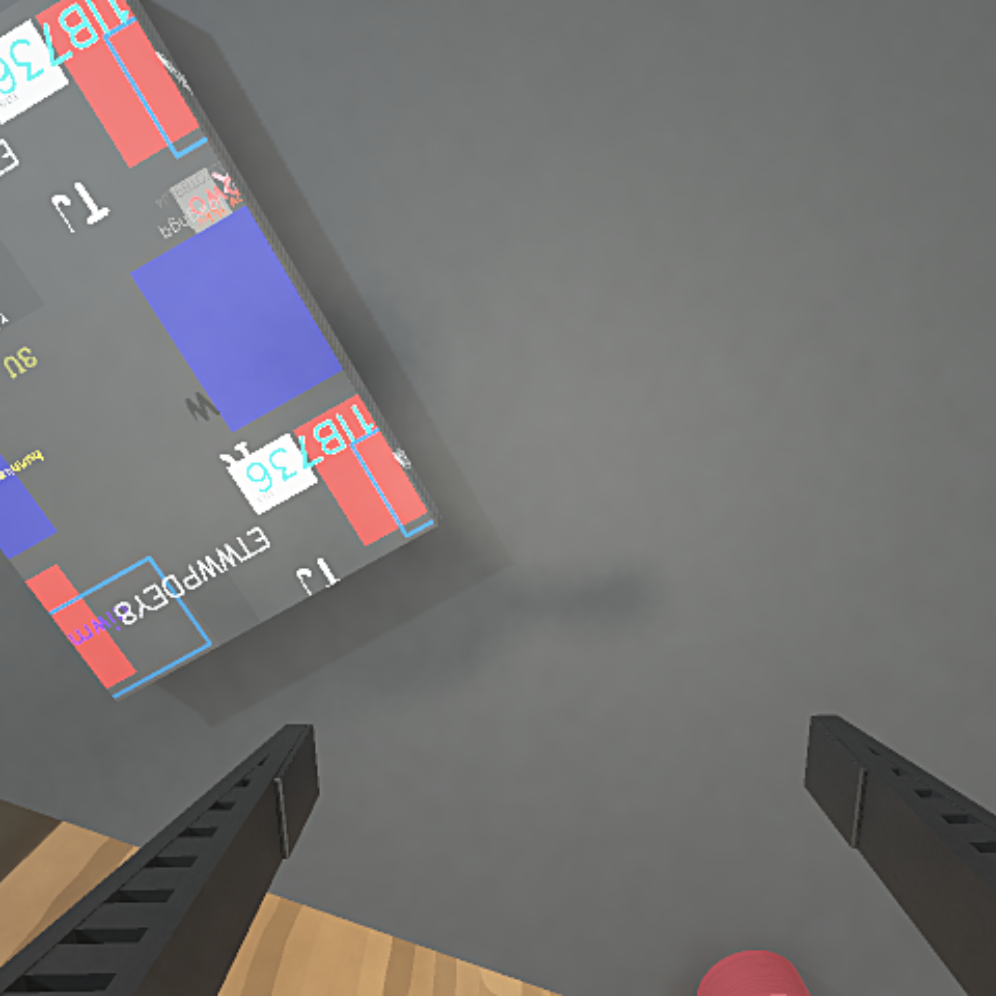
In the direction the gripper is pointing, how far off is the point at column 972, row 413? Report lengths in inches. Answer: Looks like 4.3 inches.
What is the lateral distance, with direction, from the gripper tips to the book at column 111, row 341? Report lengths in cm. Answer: Roughly 14.1 centimeters to the left for the book at column 111, row 341.
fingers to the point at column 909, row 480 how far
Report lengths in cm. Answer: Around 18.7 centimeters to the point at column 909, row 480.
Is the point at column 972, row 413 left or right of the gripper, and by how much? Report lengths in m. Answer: 0.169 meters to the right to line up with the point at column 972, row 413.
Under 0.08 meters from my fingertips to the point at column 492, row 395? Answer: no
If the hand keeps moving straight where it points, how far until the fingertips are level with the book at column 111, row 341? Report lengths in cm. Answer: Roughly 8.3 centimeters ahead of the tips.
